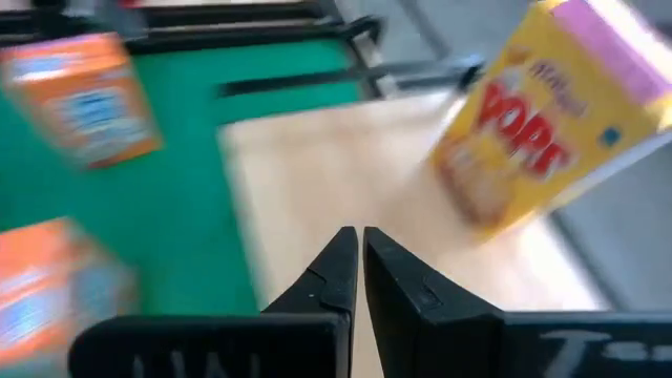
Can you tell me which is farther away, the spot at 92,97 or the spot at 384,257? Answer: The spot at 92,97 lies farther out.
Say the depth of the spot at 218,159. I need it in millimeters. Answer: About 381 mm.
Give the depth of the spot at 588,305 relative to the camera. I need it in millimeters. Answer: It's about 211 mm away.
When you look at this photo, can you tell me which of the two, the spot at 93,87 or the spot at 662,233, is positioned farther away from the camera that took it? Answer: Farther: the spot at 662,233
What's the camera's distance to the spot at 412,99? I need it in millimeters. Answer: It's 274 mm away.
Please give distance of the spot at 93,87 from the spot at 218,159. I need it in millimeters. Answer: The distance is about 134 mm.
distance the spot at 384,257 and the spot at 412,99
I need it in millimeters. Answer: 217 mm or so.
